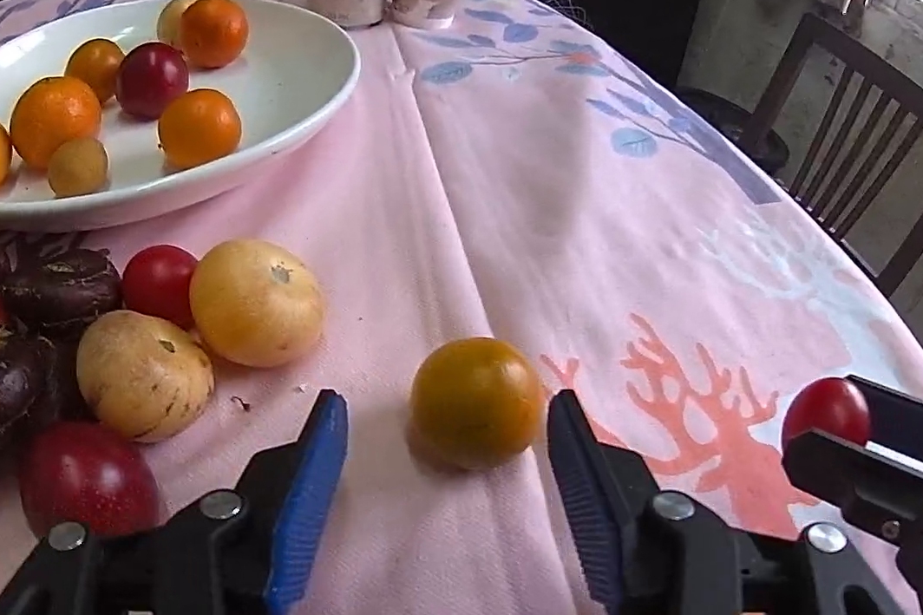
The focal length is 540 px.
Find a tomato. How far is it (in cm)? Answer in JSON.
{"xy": [828, 411], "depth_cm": 11.6}
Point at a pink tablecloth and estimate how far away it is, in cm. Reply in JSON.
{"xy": [498, 188], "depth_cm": 25.2}
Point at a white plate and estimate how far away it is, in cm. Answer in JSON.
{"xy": [298, 93], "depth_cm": 27.6}
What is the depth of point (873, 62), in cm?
53.9
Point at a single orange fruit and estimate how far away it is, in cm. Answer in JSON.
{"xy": [478, 402], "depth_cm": 13.3}
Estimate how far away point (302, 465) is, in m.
0.089
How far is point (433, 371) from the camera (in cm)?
14.1
